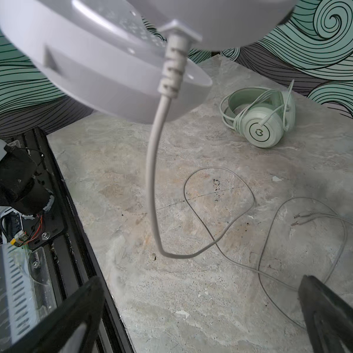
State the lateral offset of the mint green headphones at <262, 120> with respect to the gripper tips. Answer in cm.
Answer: Right 15 cm
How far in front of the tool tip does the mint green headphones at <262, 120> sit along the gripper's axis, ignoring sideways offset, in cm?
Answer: 40 cm
